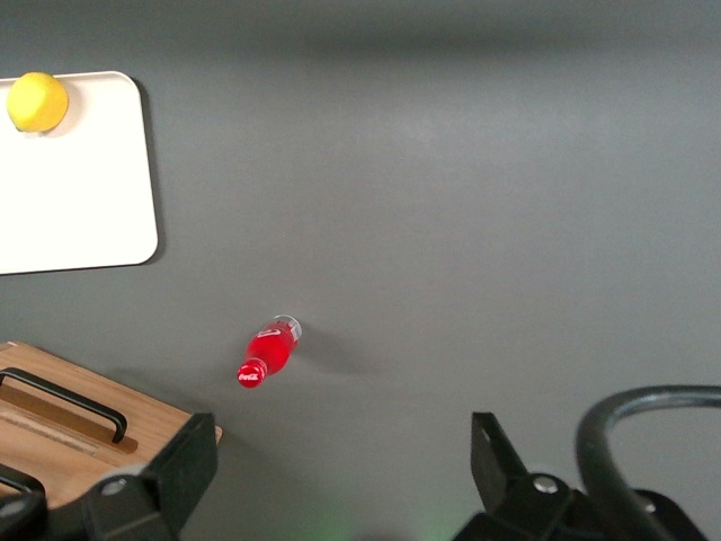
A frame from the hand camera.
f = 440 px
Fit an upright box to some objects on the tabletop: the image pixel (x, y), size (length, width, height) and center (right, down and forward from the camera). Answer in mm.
- red Coca-Cola bottle: [269, 351], [55, 48, 166], [-111, 96, 562] mm

